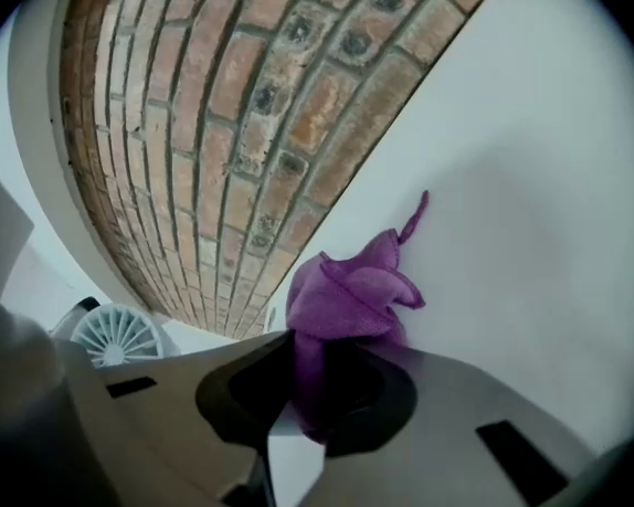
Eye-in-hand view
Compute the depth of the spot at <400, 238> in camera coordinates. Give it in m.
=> about 0.134 m
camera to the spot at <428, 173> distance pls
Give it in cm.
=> about 11.9 cm
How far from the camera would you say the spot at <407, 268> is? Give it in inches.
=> about 4.8 in
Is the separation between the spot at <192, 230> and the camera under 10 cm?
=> nope
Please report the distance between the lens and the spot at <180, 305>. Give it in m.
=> about 0.688 m
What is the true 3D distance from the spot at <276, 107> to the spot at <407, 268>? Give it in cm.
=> about 23.3 cm
